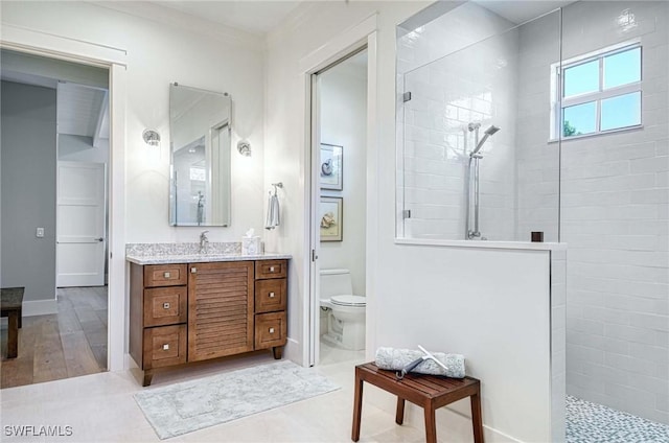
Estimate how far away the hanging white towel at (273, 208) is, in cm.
353.1
